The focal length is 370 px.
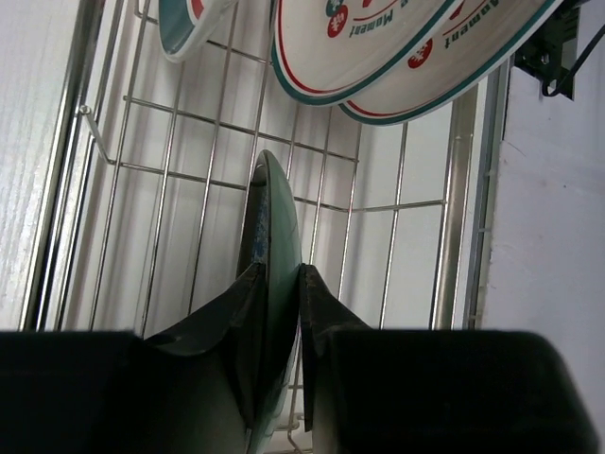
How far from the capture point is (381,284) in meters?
0.337

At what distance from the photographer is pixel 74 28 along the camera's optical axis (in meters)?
0.240

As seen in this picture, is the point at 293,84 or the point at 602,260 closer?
the point at 293,84

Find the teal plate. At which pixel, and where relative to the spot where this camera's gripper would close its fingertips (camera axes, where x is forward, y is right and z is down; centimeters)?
[275,202], offset (-1.5, -0.2, -2.7)

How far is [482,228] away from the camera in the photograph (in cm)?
39.5

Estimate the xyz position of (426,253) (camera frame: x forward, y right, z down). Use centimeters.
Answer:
(36.1, 12.8, 2.3)

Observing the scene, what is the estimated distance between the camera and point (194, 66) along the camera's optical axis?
264mm

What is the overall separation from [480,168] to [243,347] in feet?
1.257

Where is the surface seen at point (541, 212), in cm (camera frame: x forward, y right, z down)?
(43.4, 29.0, -2.2)

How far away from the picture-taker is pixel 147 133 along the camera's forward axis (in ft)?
0.827

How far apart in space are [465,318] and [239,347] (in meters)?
0.357

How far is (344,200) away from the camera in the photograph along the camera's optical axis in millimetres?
322

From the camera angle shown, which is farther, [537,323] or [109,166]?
[537,323]

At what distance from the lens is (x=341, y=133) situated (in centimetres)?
32.2

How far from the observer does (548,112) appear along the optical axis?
0.444 meters

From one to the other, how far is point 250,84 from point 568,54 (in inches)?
17.12

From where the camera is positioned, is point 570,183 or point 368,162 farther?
point 570,183

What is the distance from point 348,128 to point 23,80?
0.776 ft
